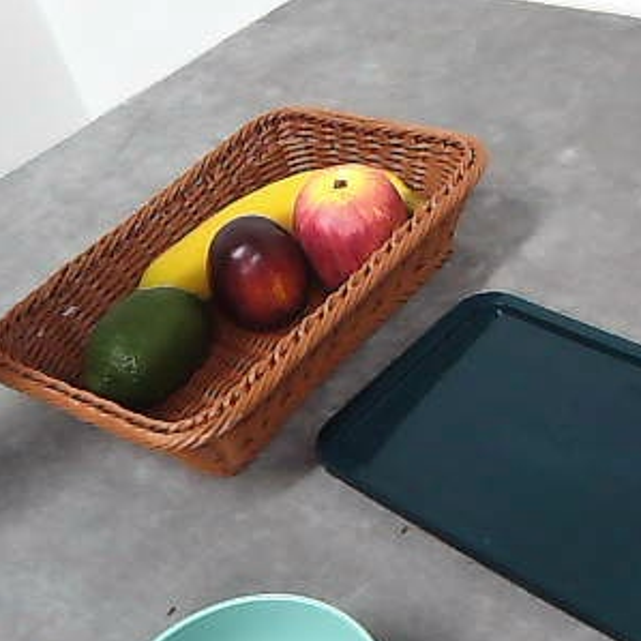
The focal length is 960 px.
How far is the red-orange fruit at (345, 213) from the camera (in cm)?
58.4
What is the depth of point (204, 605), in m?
0.48
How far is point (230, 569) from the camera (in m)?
0.49
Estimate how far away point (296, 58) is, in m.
0.88
